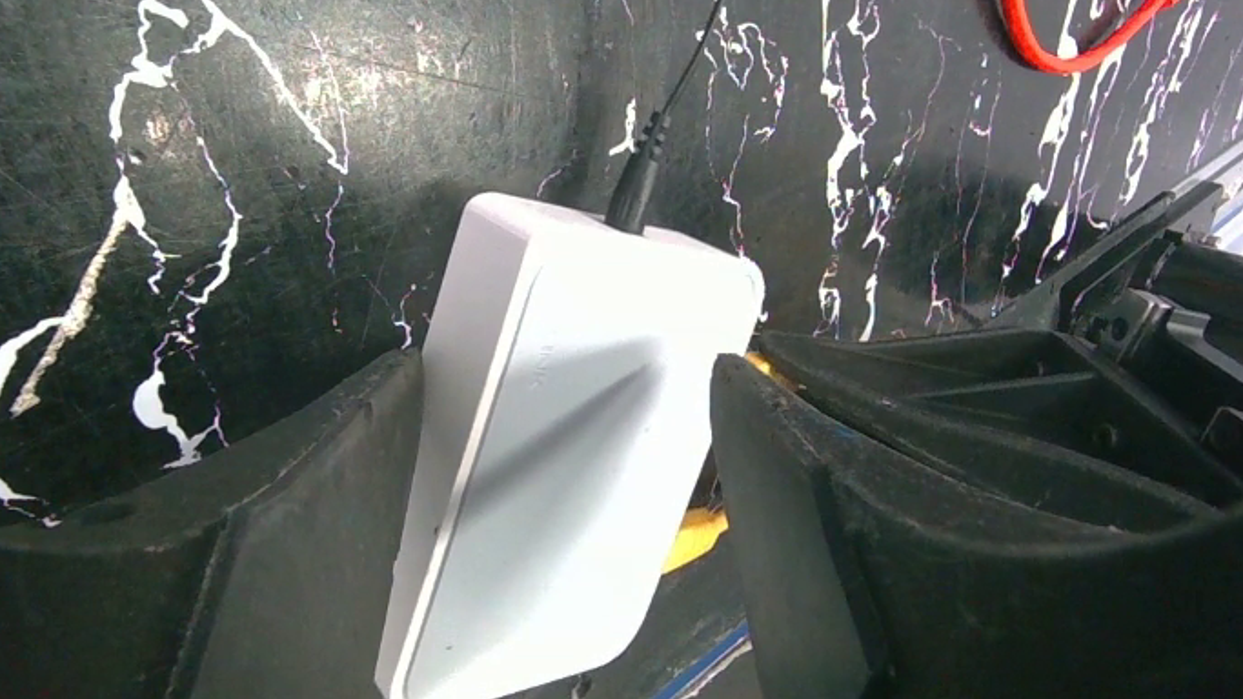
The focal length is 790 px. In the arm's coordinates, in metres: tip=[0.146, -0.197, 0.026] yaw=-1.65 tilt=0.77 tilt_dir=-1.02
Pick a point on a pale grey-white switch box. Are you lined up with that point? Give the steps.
Pale grey-white switch box: pixel (579, 428)
Where the gripper would land, going straight down: (561, 366)
Error right in the image ≈ 0.001 m
Error up in the image ≈ -0.013 m
Image right, in the arm's axes = (cos(yaw), sin(yaw)) = (cos(-1.65), sin(-1.65)) = (-0.079, -0.997)
Image up, in the arm's axes = (-sin(yaw), cos(yaw)) = (0.997, -0.079)
Move = error right * image right + error up * image up = 0.001 * (-0.079, -0.997) + (-0.013) * (0.997, -0.079) = (-0.013, 0.000) m
New position = tip + move = (0.146, -0.197) + (-0.013, 0.000) = (0.133, -0.197) m
Distance to move = sqrt((-0.013)^2 + 0.000^2) = 0.013 m
Lined up (within 0.02 m)? 0.013 < 0.02, so yes
